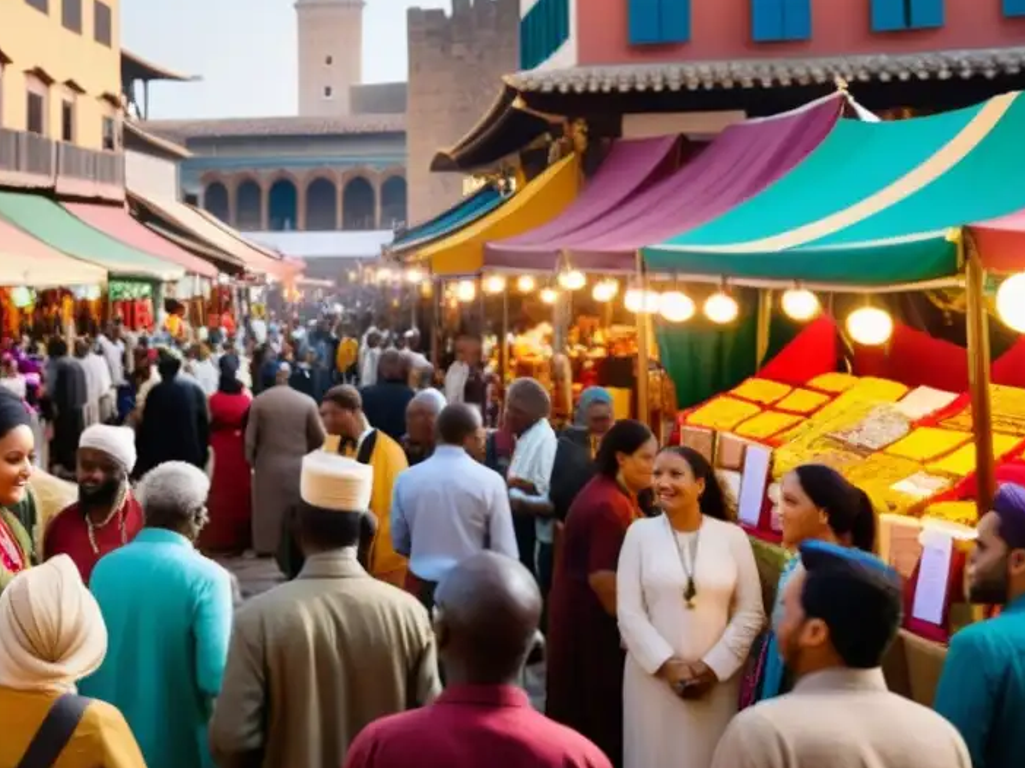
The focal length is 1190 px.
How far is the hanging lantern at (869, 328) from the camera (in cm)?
643.8
